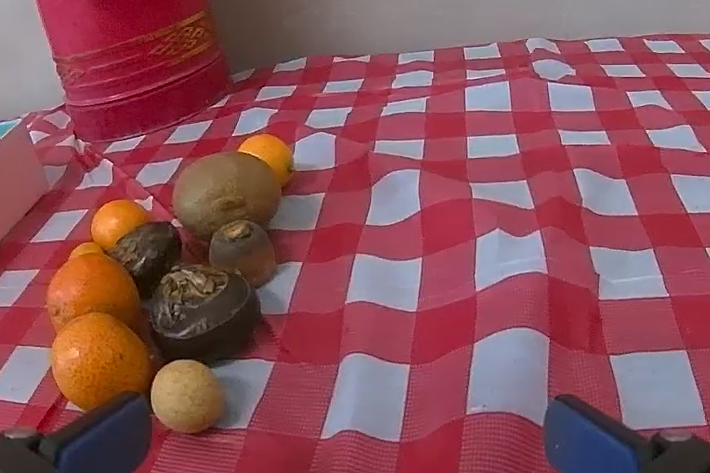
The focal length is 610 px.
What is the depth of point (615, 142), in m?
0.338
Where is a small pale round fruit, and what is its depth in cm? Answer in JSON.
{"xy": [186, 395], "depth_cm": 20.5}
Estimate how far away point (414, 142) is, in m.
0.379
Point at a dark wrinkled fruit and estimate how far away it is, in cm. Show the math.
Pixel: (204, 311)
Edges: (148, 308), (259, 317)
Apparent size = sqrt((259 - 148)**2 + (317 - 308)**2) = 111 px
Actual size ~ 4.6 cm
Distance = focal length * actual size / apparent size = 610 * 4.6 / 111 = 25.3 cm
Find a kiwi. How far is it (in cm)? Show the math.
Pixel: (232, 186)
Edges: (172, 208), (277, 180)
Apparent size = sqrt((277 - 172)**2 + (208 - 180)**2) = 109 px
Actual size ~ 5.5 cm
Distance = focal length * actual size / apparent size = 610 * 5.5 / 109 = 30.8 cm
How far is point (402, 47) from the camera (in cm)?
56.0
